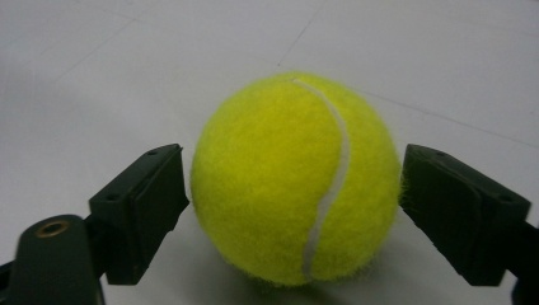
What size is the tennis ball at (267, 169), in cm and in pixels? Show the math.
Physical size ≈ 5.7 cm
Edges: (197, 145), (394, 214)
Size in pixels = sqrt((394 - 197)^2 + (214 - 145)^2) = 209 px
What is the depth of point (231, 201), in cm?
6.8
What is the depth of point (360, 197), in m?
0.066
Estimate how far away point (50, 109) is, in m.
0.158
